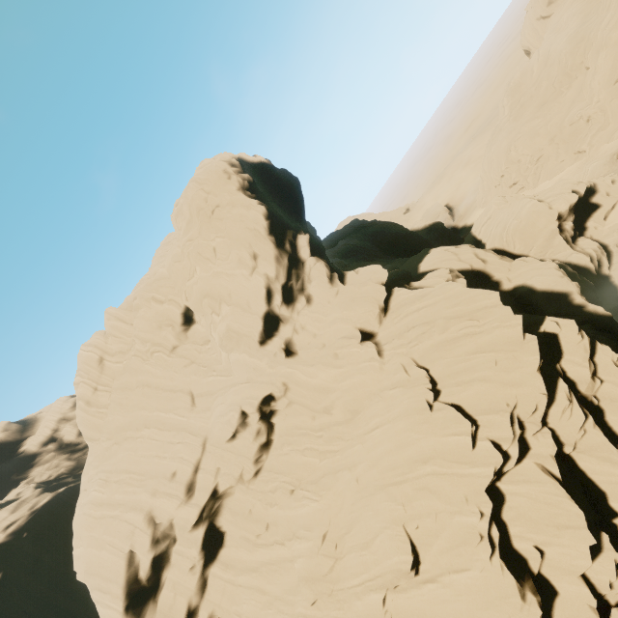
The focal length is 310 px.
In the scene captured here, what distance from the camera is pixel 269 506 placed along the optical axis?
80.9 ft

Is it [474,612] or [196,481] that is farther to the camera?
[196,481]

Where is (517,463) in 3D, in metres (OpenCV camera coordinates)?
(10.87, 8.10, 16.14)

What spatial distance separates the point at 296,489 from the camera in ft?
78.2

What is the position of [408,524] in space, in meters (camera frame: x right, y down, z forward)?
(5.42, 11.70, 16.75)

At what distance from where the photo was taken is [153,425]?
2789cm

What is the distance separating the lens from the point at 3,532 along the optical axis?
165 ft

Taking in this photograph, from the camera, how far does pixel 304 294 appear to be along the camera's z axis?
26234 mm

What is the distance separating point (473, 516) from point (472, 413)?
16.2ft

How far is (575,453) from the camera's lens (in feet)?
54.7

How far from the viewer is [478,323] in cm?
1927

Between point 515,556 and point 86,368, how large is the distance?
40.1m

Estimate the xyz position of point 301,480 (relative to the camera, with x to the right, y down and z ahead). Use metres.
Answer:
(-0.55, 13.01, 23.45)

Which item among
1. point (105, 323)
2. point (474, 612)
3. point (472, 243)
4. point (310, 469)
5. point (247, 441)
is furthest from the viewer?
point (472, 243)

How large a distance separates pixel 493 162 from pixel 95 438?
78189mm

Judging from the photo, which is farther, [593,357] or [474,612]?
[593,357]

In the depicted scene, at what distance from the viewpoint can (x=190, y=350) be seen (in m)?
29.8

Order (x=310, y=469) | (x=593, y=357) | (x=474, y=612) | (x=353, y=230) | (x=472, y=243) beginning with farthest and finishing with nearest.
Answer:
(x=353, y=230) > (x=472, y=243) > (x=310, y=469) > (x=593, y=357) > (x=474, y=612)

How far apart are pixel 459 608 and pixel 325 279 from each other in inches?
822

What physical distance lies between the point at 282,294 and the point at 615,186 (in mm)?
45377

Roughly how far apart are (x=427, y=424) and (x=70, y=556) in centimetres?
6982

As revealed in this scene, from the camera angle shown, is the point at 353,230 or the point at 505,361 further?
the point at 353,230

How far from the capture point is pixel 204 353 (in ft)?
97.0
